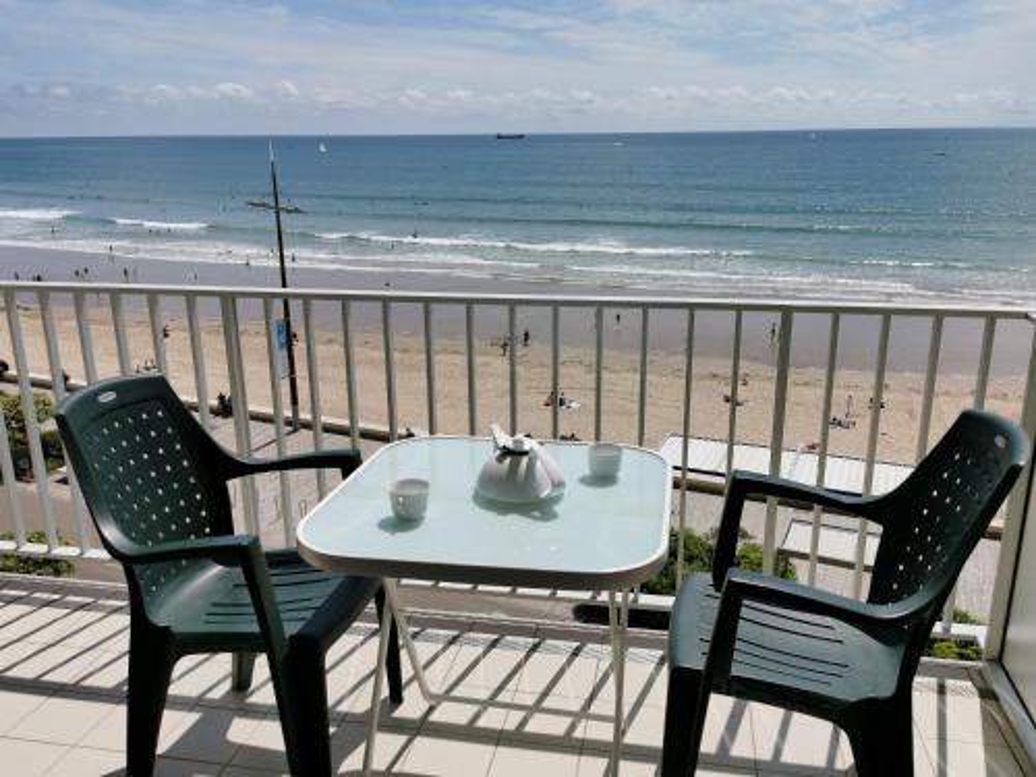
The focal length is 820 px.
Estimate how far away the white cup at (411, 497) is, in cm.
178.1
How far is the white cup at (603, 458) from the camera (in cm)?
203.5
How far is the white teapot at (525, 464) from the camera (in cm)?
189.6
